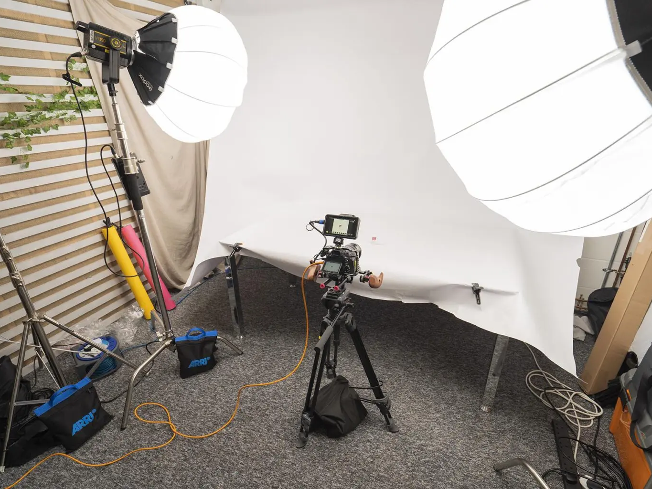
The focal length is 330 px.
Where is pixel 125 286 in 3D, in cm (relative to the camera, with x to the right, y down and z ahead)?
(-147, 31, 250)

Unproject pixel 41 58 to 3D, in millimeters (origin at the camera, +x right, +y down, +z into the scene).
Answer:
(-1540, -1008, 1851)

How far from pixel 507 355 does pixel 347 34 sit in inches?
93.2

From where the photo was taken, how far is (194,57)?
1299mm

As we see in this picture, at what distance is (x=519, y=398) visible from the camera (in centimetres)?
171

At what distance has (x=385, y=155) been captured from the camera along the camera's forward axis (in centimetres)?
247

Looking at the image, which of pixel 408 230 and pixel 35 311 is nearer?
pixel 35 311

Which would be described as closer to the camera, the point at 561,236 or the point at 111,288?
the point at 561,236

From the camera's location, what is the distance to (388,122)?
2417 mm

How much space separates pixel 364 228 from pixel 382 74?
1.11m

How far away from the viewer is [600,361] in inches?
65.3

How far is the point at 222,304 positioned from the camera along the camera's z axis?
2.59 metres

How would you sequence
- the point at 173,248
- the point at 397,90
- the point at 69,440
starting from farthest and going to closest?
1. the point at 173,248
2. the point at 397,90
3. the point at 69,440

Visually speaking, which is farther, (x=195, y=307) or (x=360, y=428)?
(x=195, y=307)

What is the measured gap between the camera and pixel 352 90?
2437mm

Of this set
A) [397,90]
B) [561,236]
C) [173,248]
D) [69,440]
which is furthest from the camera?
[173,248]

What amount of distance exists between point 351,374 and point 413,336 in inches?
21.5

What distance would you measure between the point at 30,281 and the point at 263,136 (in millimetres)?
1742

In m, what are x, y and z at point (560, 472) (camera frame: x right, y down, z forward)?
(0.96, 0.93, 1.34)

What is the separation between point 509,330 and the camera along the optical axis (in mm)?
1443

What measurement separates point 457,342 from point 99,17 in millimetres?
2971

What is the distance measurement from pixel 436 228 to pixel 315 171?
103cm

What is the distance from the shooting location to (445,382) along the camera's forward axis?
183cm
